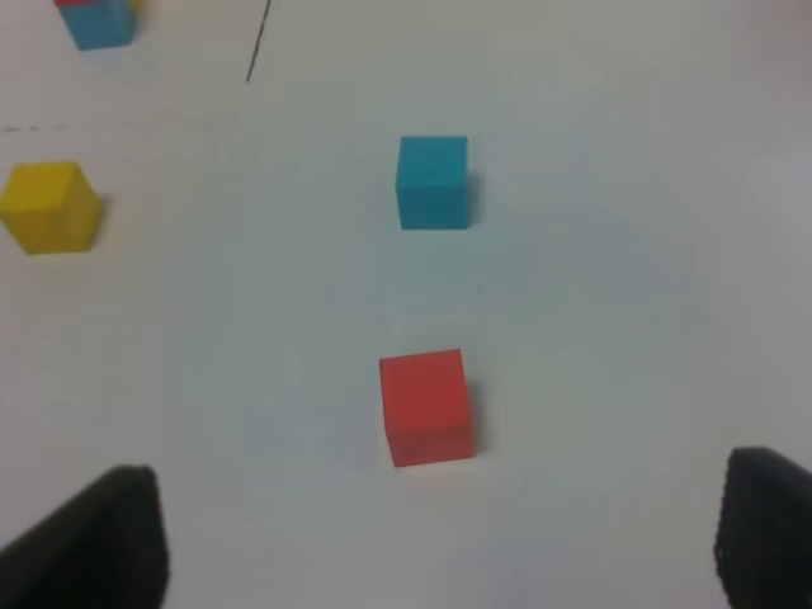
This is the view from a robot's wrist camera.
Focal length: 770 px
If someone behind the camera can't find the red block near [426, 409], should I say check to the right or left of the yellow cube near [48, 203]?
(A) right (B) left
A
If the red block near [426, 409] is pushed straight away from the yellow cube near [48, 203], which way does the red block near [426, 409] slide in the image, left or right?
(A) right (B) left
A
